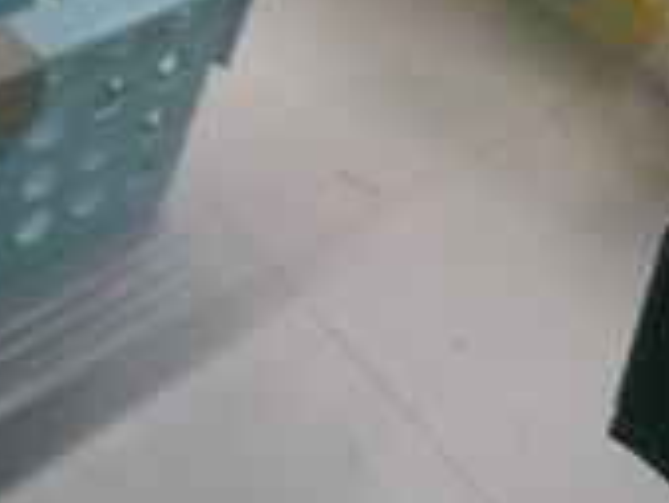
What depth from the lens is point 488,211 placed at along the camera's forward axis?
0.251 m

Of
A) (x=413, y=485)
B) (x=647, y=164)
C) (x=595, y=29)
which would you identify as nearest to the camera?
(x=413, y=485)

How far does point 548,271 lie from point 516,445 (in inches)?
2.21

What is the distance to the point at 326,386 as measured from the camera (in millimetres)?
199

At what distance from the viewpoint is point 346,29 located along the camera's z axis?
0.925ft

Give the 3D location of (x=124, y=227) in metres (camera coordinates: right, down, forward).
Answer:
(-0.051, -0.006, 0.207)

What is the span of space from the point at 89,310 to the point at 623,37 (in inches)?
8.50

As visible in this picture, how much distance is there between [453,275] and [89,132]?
0.109 meters

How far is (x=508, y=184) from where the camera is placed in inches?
10.25

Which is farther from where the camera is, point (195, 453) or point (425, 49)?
point (425, 49)

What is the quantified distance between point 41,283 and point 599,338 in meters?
0.141

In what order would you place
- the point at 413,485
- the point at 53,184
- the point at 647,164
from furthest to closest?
the point at 647,164 → the point at 413,485 → the point at 53,184

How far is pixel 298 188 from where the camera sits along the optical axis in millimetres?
234

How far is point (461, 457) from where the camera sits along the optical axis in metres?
0.199

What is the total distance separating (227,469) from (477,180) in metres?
0.119

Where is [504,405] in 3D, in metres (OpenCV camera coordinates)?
(0.039, 0.037, 0.212)

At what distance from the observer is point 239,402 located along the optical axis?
0.621ft

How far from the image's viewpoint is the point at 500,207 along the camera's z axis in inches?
9.98

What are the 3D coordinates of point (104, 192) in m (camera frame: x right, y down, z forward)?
(-0.051, -0.013, 0.186)

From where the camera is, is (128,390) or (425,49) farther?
(425,49)

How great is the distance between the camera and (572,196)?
265mm

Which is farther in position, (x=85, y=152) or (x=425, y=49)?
(x=425, y=49)
